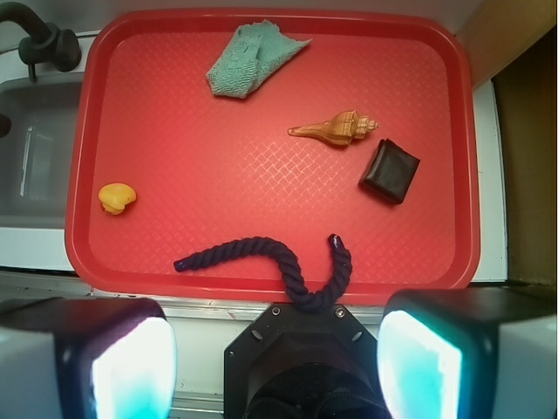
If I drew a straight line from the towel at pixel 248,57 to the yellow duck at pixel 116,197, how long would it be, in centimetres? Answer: They're about 20.1 centimetres apart.
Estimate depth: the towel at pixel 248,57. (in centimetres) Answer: The camera is 30.2 centimetres from the towel at pixel 248,57.
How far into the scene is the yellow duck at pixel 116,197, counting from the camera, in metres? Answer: I'd say 0.283 metres.
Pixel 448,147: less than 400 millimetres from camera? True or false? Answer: True
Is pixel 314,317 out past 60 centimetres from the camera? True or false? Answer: False
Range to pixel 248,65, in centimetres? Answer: Around 29.7 centimetres.
